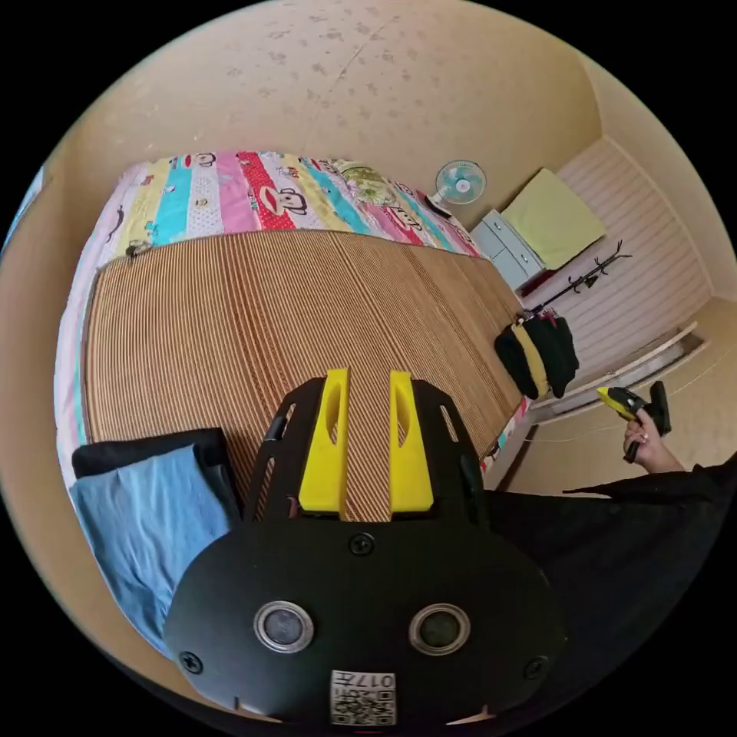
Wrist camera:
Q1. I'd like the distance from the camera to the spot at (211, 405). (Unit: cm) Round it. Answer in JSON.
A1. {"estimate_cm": 31}

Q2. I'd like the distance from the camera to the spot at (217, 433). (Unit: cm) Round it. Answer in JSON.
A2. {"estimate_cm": 27}

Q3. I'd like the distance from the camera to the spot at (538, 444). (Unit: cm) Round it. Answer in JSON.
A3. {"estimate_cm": 159}

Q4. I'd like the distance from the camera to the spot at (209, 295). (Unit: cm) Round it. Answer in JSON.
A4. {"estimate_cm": 37}

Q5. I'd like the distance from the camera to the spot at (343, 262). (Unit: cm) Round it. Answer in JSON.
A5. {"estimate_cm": 59}

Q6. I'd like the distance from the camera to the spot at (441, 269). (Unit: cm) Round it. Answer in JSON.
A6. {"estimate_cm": 89}

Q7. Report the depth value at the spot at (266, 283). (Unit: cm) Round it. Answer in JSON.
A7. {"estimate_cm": 44}

